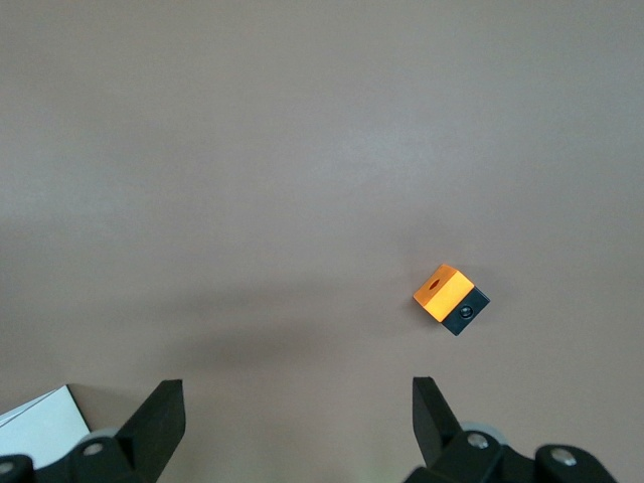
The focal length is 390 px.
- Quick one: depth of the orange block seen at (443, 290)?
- 54.3 cm
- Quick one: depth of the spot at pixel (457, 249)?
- 61.2 cm
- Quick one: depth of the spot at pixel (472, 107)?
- 59.0 cm
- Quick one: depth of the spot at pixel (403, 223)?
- 60.9 cm
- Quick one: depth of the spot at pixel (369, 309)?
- 62.3 cm
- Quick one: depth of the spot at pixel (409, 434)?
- 64.4 cm
